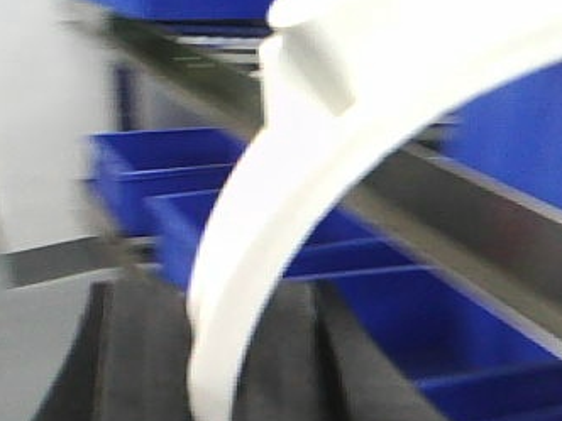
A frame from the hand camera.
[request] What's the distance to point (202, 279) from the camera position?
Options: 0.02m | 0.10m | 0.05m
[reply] 0.10m
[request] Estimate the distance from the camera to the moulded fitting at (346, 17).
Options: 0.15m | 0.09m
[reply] 0.09m
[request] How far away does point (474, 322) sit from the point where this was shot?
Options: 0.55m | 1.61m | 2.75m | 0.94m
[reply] 1.61m
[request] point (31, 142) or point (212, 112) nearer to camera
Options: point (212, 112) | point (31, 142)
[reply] point (212, 112)
